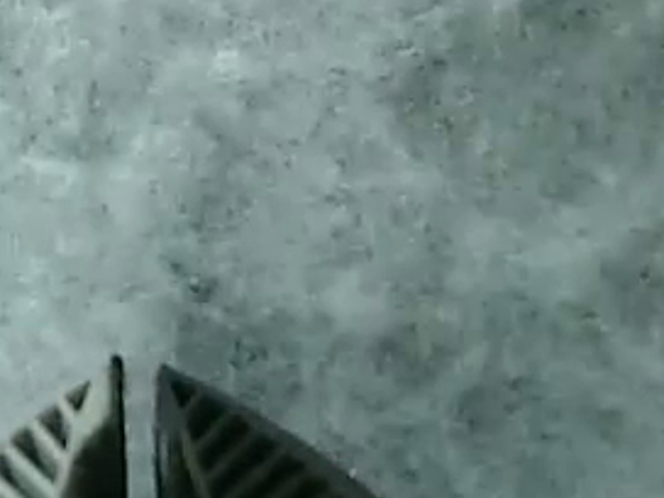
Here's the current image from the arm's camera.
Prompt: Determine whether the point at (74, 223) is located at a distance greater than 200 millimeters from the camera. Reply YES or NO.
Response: NO

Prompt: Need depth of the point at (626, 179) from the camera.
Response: 16.1 centimeters

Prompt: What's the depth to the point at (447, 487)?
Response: 14.8 centimeters

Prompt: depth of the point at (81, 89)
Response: 16.2 centimeters

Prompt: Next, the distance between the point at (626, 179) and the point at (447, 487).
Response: 5.1 centimeters

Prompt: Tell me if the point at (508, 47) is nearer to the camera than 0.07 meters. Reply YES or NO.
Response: NO

